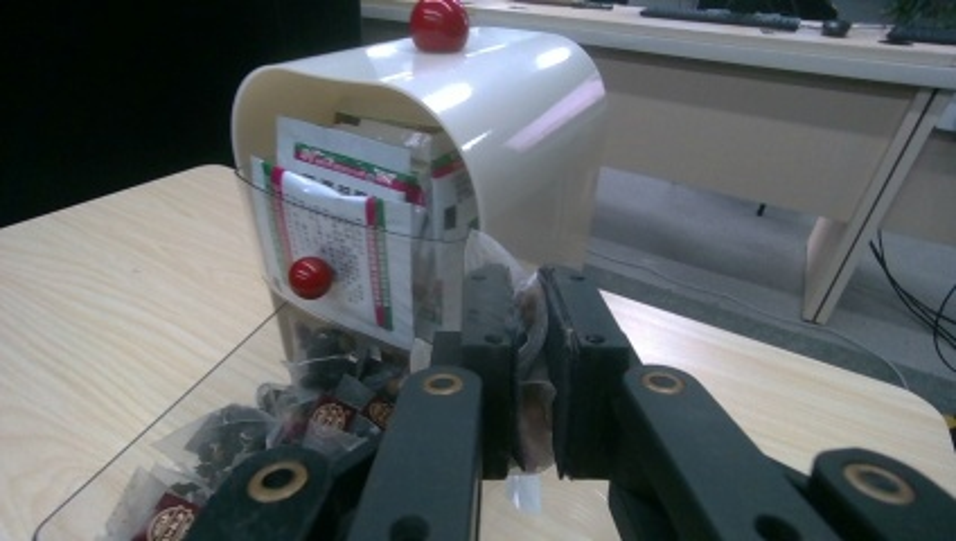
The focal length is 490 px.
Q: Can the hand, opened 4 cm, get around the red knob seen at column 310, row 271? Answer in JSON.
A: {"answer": true}
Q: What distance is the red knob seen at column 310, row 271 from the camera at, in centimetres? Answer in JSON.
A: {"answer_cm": 19}
